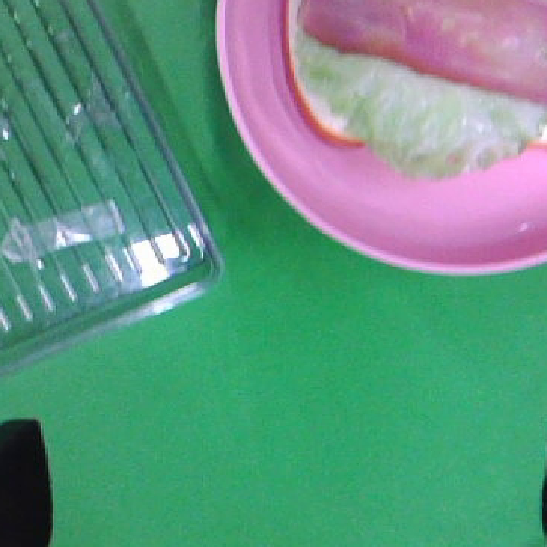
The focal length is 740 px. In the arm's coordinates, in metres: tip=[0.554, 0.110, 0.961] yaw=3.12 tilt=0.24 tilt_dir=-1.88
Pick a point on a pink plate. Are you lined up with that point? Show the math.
Pink plate: at (541, 204)
Where the gripper would land: (252, 273)
Gap right in the picture ≈ 0.131 m
Gap up in the picture ≈ 0.035 m
Picture right, in the arm's axes = (cos(yaw), sin(yaw)) = (cos(3.12), sin(3.12)) = (-1.000, 0.022)
Picture up, in the arm's axes = (-sin(yaw), cos(yaw)) = (-0.022, -1.000)
Move = gap right · picture right + gap up · picture up = 0.131 · (-1.000, 0.022) + 0.035 · (-0.022, -1.000) = (-0.132, -0.032) m
New position = tip + move = (0.554, 0.110) + (-0.132, -0.032) = (0.422, 0.078) m
Length of the move = √((-0.132)² + (-0.032)²) = 0.136 m
Lined up (within 0.02 m)? 0.136 ≥ 0.02, so no
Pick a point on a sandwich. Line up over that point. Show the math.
Sandwich: at (446, 58)
Where the gripper would land: (252, 273)
Gap right in the picture ≈ 0.078 m
Gap up in the picture ≈ 0.095 m
Picture right, in the arm's axes = (cos(yaw), sin(yaw)) = (cos(3.12), sin(3.12)) = (-1.000, 0.022)
Picture up, in the arm's axes = (-sin(yaw), cos(yaw)) = (-0.022, -1.000)
Move = gap right · picture right + gap up · picture up = 0.078 · (-1.000, 0.022) + 0.095 · (-0.022, -1.000) = (-0.080, -0.093) m
New position = tip + move = (0.554, 0.110) + (-0.080, -0.093) = (0.474, 0.017) m
Length of the move = √((-0.080)² + (-0.093)²) = 0.123 m
Already lined up (within 0.02 m)? 0.123 ≥ 0.02, so no
